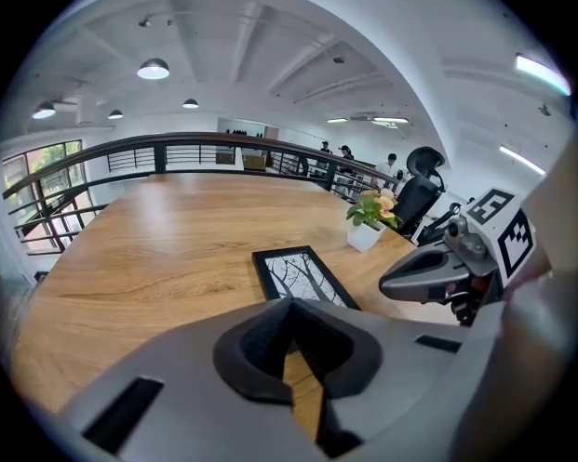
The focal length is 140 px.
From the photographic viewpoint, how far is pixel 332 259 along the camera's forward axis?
26.8 cm

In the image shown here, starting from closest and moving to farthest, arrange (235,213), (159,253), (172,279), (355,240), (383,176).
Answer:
(172,279) → (159,253) → (355,240) → (235,213) → (383,176)

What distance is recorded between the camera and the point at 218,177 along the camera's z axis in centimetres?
63.0

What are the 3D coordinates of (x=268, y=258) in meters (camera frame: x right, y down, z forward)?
(-0.033, 0.046, 0.224)

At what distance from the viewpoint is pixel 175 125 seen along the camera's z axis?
3350mm

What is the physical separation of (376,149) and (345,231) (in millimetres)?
5626

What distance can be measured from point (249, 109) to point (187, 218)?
6081mm

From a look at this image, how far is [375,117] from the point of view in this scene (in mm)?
3452

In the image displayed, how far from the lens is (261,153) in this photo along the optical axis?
539.5 cm

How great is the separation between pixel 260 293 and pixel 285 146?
3.095ft

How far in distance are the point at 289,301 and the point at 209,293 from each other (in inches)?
4.65

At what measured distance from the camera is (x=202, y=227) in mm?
268

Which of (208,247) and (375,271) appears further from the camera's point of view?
(375,271)

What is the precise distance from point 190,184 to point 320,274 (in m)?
0.58

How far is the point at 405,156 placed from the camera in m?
3.49

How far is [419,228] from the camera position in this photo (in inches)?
57.87

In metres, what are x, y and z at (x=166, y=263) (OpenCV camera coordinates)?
(-0.188, 0.050, 0.172)

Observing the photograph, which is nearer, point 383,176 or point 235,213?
point 235,213

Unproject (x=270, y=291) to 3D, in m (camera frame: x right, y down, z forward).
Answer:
(-0.024, 0.079, 0.173)

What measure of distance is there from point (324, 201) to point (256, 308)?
1.915ft

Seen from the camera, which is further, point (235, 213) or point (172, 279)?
point (235, 213)

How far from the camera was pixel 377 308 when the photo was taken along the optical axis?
0.601 feet

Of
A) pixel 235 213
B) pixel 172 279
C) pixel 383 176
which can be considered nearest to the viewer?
pixel 172 279
